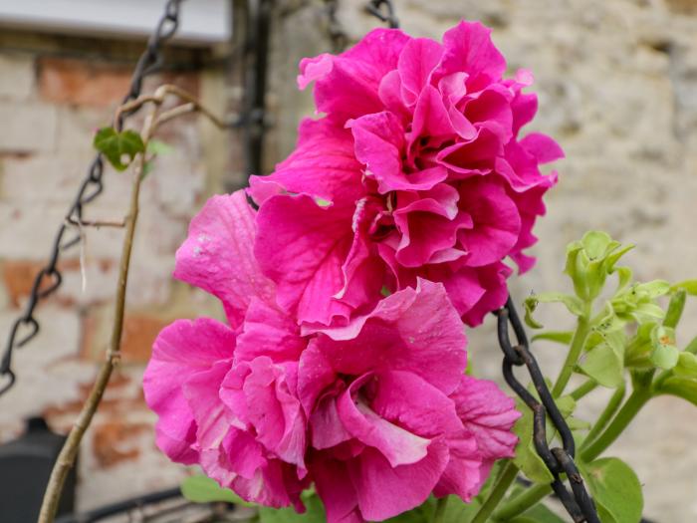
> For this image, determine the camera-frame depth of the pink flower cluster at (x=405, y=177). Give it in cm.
28.2 cm
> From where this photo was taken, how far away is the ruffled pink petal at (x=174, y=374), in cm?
29.2 cm
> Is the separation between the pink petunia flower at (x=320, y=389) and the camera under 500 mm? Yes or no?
yes
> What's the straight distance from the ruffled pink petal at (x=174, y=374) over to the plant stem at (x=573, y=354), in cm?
12.1 cm
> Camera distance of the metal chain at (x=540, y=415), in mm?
271 mm
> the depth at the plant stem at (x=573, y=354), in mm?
309 mm
